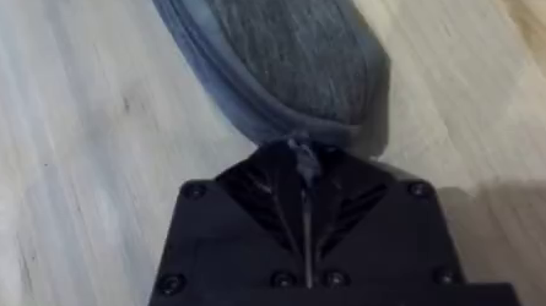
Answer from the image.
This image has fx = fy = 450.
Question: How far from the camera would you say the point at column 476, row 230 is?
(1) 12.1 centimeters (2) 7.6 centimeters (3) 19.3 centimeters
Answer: (3)

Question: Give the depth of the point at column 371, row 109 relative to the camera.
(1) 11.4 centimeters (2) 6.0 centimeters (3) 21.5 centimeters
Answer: (3)

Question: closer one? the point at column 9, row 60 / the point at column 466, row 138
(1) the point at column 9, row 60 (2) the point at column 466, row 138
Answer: (2)

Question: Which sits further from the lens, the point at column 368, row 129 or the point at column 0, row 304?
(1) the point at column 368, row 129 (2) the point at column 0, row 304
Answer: (2)

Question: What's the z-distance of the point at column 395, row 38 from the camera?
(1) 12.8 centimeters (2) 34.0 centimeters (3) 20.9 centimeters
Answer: (3)

